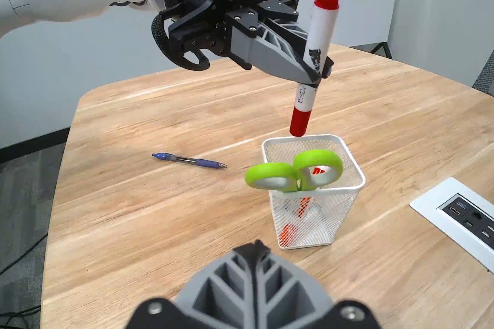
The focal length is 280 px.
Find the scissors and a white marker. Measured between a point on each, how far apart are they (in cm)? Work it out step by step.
Scissors: pixel (294, 171), depth ~ 21.6 cm
White marker: pixel (313, 55), depth ~ 21.0 cm
Offset in the image plane ~ 9.0 cm
Depth offset = 21.6 - 21.0 = 0.6 cm
Straight-line distance = sqrt(offset in the image plane**2 + depth offset**2) = sqrt(9.0**2 + 0.6**2) = 9.0 cm
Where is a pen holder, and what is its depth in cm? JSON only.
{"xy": [352, 193], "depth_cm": 27.1}
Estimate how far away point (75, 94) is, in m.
1.830
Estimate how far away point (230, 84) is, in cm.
75.8
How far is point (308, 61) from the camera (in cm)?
21.6
